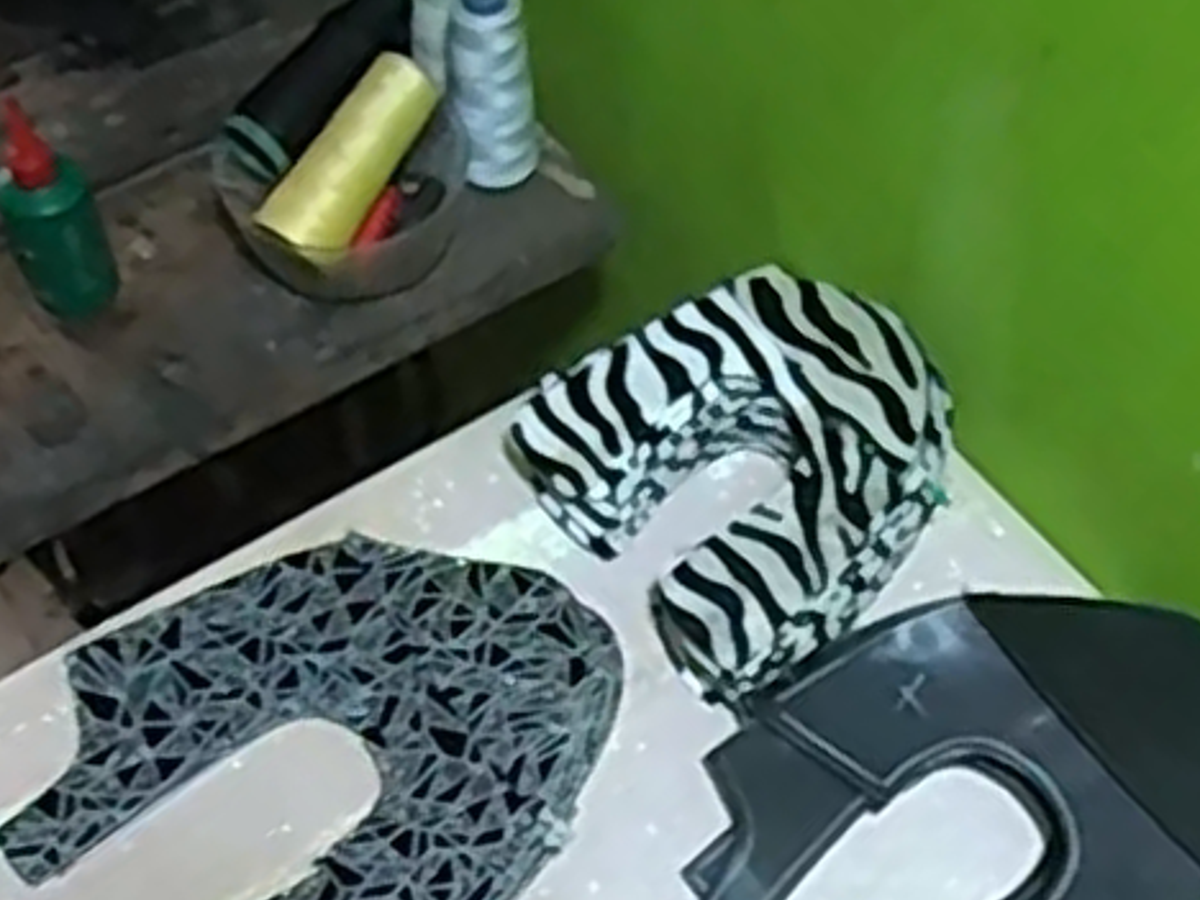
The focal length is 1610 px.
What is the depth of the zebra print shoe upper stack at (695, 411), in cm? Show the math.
Endpoints: (598, 557), (891, 311)
Real span ≈ 17.0 cm
Span in the image = √((891 - 598)² + (557 - 311)²) = 383 px
Distance from the camera = focal length × real span / span in the image = 1610 × 17.0 / 383 = 71.5 cm
